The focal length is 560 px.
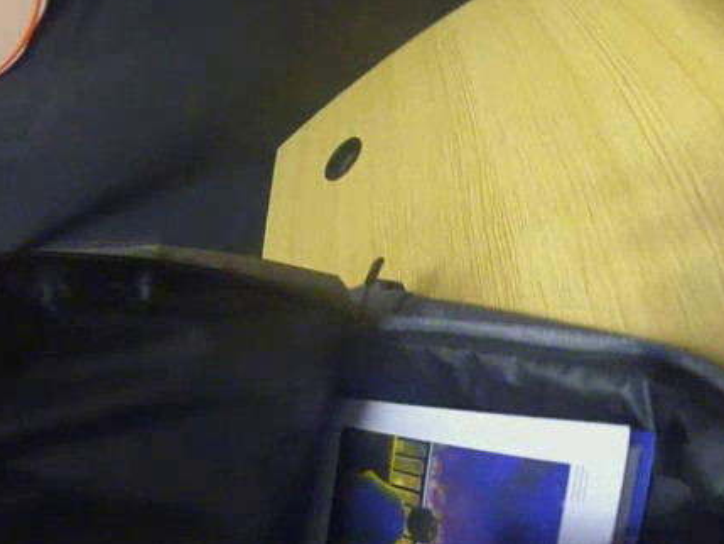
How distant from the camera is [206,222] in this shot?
86.4cm

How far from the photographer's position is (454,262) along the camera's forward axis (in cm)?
37.7

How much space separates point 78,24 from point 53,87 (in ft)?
0.361

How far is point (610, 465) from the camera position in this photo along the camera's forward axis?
19.3cm

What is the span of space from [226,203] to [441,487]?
677 mm

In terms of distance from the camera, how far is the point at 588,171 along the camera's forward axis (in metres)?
0.315

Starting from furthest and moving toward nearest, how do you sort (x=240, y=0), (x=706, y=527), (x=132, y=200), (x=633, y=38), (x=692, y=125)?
(x=132, y=200) > (x=240, y=0) > (x=633, y=38) > (x=692, y=125) > (x=706, y=527)

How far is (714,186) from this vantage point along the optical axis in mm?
242

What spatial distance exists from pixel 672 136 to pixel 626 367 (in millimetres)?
165

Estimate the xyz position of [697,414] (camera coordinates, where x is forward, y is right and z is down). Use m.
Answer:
(0.186, 0.139, 0.061)

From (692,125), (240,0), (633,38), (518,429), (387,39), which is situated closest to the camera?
(518,429)

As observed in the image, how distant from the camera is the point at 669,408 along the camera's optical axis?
0.198 m

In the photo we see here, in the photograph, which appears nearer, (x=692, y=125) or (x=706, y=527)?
(x=706, y=527)

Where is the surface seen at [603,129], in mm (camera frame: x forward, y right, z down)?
(318, 150, -112)

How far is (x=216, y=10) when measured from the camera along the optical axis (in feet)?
1.668

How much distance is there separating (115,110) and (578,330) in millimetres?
622

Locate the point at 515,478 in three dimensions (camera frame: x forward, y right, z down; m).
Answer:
(0.226, 0.070, 0.107)

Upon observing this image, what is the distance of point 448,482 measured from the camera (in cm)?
25.5

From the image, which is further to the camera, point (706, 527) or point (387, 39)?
point (387, 39)

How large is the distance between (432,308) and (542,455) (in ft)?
0.469

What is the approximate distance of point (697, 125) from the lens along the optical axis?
0.263 metres

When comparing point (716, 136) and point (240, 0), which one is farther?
point (240, 0)

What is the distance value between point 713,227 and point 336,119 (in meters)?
0.484
